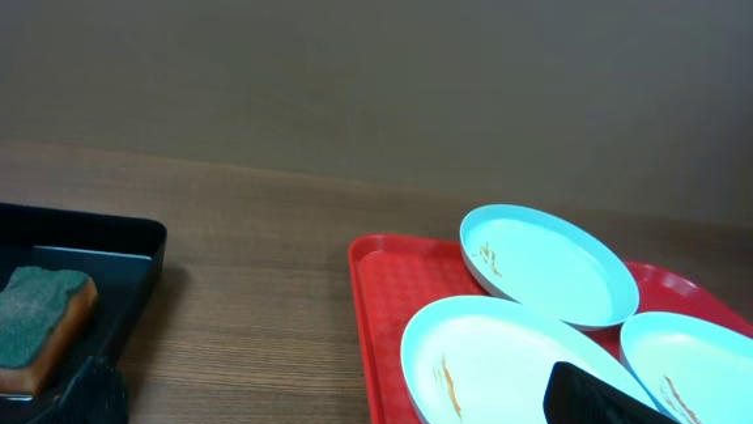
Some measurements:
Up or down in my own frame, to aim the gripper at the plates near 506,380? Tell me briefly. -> Move the gripper down.
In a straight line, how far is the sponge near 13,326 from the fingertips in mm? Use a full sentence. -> Measured at the fingertips, my distance to the sponge near 13,326 is 255 millimetres.
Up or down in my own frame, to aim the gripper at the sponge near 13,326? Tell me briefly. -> Move down.
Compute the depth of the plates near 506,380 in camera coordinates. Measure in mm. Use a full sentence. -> From where the picture was taken, the plates near 506,380 are about 330 millimetres away.
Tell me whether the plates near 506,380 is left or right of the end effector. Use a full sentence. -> With respect to the fingers, the plates near 506,380 are located on the right.
